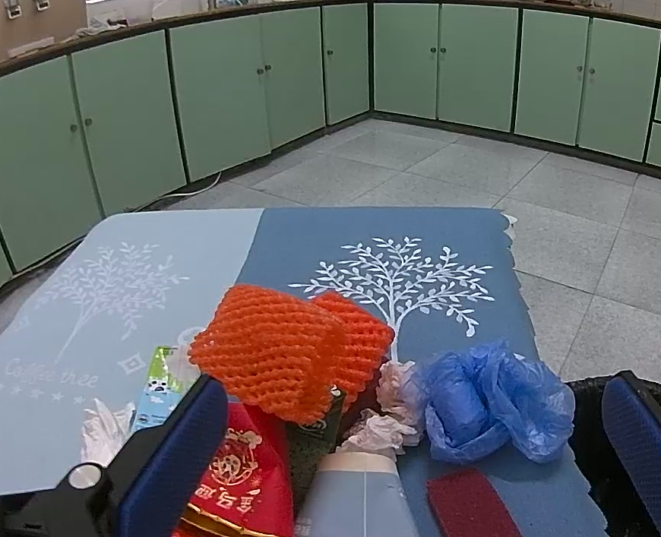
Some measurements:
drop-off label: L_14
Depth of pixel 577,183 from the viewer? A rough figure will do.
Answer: The depth is 181 cm.
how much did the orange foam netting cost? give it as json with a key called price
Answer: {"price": "can't tell from the photo"}
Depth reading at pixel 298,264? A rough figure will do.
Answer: Pixel 298,264 sits about 53 cm away.
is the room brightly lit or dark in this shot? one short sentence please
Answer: the room is fairly brightly lit.
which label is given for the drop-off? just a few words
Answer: it's L_14
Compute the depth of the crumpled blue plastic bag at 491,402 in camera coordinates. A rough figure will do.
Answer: 28 cm from the camera.
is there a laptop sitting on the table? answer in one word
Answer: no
